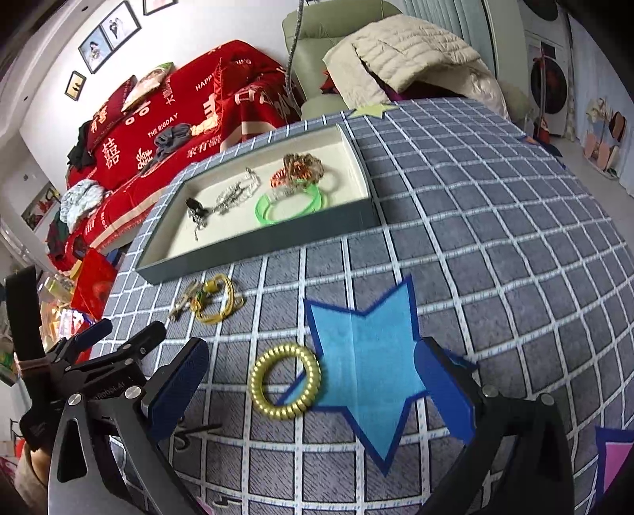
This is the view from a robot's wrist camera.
Calculate the distance from point 228,77 to point 169,126. (Unit: inches) 29.7 inches
which one is more distant point 126,119 or point 367,305 point 126,119
Need depth of point 227,138 from the camera. (Unit: inches) 34.5 inches
In this image, which is closer: point 157,160 or point 228,77? point 228,77
What distance separates point 186,87 from the camera (inches)? 45.1 inches
Tell me the distance from the viewpoint to point 169,126. (Unit: inches) 50.8 inches
